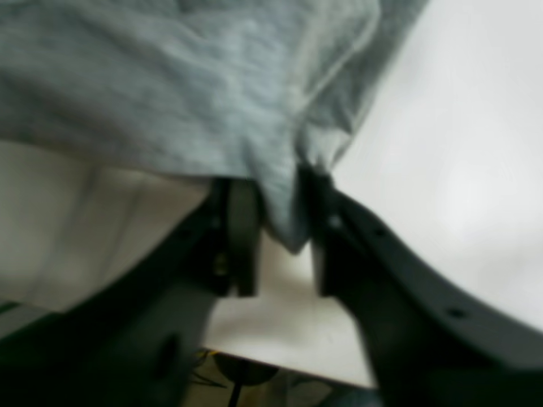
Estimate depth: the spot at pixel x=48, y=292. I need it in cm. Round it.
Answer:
Around 15 centimetres.
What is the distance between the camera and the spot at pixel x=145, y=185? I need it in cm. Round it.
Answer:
Around 14 centimetres.
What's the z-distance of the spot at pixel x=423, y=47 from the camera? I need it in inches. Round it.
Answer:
Around 5 inches.
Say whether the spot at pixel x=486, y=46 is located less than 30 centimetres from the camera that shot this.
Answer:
Yes.
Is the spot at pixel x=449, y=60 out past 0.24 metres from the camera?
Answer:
No.
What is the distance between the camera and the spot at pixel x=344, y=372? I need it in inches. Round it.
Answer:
Around 6 inches.
